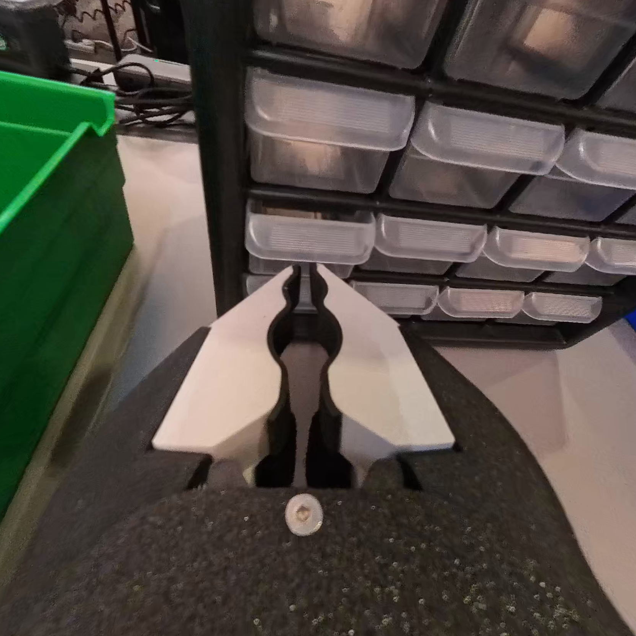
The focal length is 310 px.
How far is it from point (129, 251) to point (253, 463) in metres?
0.220

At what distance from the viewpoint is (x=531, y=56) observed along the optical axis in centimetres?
9.0

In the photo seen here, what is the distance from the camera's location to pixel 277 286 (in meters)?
0.115

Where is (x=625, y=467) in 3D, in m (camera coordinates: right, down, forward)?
(0.200, 0.096, 0.214)

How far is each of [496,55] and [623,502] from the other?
0.840 ft

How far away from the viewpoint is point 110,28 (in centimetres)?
133.0

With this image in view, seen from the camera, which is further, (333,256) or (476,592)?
(333,256)

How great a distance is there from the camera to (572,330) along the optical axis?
0.236 metres

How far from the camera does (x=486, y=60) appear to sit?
0.294ft

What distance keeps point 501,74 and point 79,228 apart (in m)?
0.192

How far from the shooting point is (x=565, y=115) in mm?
104

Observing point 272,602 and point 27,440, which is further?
point 27,440

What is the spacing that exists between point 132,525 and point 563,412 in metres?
0.271

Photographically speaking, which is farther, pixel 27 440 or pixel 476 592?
pixel 27 440

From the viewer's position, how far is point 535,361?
24.9cm

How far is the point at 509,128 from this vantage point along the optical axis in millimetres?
104

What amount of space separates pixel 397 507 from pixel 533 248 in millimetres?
151

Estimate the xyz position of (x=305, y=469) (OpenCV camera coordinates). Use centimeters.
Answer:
(-0.7, 8.1, 17.5)

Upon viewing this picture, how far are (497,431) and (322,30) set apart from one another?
0.110 metres

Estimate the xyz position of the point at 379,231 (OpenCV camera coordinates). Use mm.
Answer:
(27, -40, 137)

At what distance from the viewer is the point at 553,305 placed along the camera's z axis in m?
0.206
